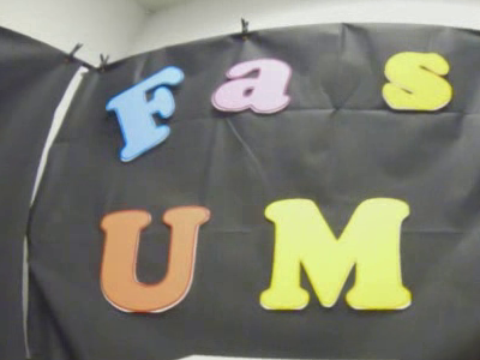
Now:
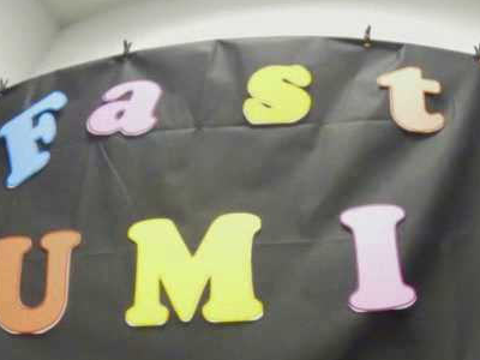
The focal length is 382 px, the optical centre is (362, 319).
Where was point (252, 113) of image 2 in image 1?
[392, 98]
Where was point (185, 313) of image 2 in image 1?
[327, 298]
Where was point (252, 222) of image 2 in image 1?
[400, 208]
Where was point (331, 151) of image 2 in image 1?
[476, 142]
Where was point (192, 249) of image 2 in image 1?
[336, 231]
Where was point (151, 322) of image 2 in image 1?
[289, 306]
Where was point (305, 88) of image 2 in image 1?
[444, 76]
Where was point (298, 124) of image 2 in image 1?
[440, 112]
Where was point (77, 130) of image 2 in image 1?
[200, 105]
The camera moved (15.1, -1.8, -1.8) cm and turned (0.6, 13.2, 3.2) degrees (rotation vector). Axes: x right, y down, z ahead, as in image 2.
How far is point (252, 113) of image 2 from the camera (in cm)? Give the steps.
Same point in image 1: (392, 98)
Lens distortion: too large to triangulate
Depth by eye ≈ 88.9 cm
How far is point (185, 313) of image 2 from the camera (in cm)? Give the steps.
Same point in image 1: (327, 298)
Lens distortion: too large to triangulate
Depth by eye ≈ 85.9 cm
